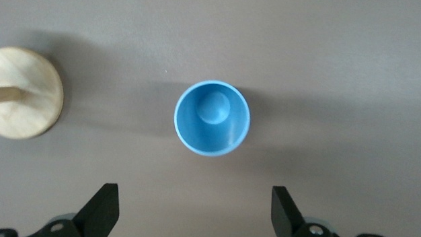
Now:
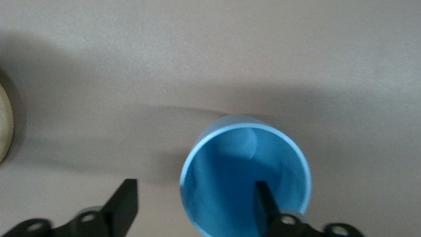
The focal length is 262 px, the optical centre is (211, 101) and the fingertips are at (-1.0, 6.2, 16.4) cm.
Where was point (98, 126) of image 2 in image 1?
[121, 97]
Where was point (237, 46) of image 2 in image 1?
[215, 39]
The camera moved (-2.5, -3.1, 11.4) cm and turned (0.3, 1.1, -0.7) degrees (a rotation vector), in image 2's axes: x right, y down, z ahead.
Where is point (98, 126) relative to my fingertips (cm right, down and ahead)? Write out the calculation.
In image 1: (121, 97)
Lens distortion: small
Corrected for the turn = (121, 97) rotated by (-0.3, -1.1, 0.7) degrees = (115, 97)
Shift in y = 97 − 126 = -29 px
Pixels from centre = 97 − 101 = -4 px
Depth = (focal length × move down − pixels from centre × move ahead) ÷ shift = (262 × (-3.1) − (-4) × 11.4) ÷ (-29) = (-812.2 − (-45.6)) ÷ (-29) = -766.6 ÷ (-29) = 26.4 cm
Right of the camera = (x − centre x) × depth ÷ focal length = (98 − 211) × 26.4 ÷ 262 = -11.4 cm
Down from the camera = (y − centre y) × depth ÷ focal length = (126 − 101) × 26.4 ÷ 262 = 2.5 cm
From the fingertips = (right, down, depth) − fingertips = (-11.4, 2.5, 26.4) − (-1.0, 6.2, 16.4) = (-10.4, -3.7, 10.0) cm
If I closed now, would that point be between the fingertips? no
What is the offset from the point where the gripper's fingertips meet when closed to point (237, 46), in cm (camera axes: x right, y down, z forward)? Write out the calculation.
In image 1: (215, 39)
Lens distortion: small
Corrected for the turn = (215, 39) rotated by (-0.3, -1.1, 0.7) degrees = (211, 40)
Shift in x = 211 − 237 = -26 px
Pixels from centre = 211 − 211 = 0 px
Depth = (focal length × move right − pixels from centre × move ahead) ÷ shift = (262 × (-2.5) − 0 × 11.4) ÷ (-26) = (-655 − 0) ÷ (-26) = -655 ÷ (-26) = 25.2 cm
Right of the camera = (x − centre x) × depth ÷ focal length = (237 − 211) × 25.2 ÷ 262 = 2.5 cm
Down from the camera = (y − centre y) × depth ÷ focal length = (46 − 101) × 25.2 ÷ 262 = -5.3 cm
From the fingertips = (right, down, depth) − fingertips = (2.5, -5.3, 25.2) − (-1.0, 6.2, 16.4) = (3.5, -11.5, 8.8) cm
If I closed now, would that point be between the fingertips? no
